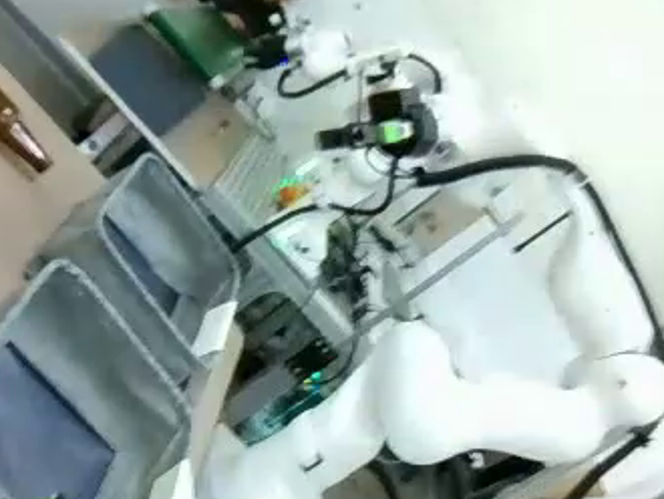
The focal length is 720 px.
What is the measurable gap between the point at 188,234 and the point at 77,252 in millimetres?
238

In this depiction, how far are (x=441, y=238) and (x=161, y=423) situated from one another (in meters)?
2.08

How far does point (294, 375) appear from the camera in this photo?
2058 millimetres

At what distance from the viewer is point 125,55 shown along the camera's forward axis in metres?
1.62

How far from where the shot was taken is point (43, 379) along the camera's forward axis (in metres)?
0.64

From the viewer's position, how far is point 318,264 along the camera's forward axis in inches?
77.12

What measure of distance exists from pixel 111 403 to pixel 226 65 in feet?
4.78

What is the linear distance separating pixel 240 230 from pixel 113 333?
1.11 metres

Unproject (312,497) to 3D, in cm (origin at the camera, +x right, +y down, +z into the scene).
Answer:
(-2.3, 34.9, 98.3)

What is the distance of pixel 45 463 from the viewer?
0.56 meters

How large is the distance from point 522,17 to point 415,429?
9.054ft

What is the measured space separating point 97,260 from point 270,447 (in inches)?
16.62

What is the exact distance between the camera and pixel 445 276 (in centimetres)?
198.7

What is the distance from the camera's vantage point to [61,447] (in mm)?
593

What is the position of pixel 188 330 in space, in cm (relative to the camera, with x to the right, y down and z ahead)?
(-17.7, 9.9, 87.8)

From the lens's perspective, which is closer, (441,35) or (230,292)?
(230,292)

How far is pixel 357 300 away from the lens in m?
2.14

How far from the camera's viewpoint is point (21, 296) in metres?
0.54

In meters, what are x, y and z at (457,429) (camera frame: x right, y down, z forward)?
(0.168, 0.229, 0.917)
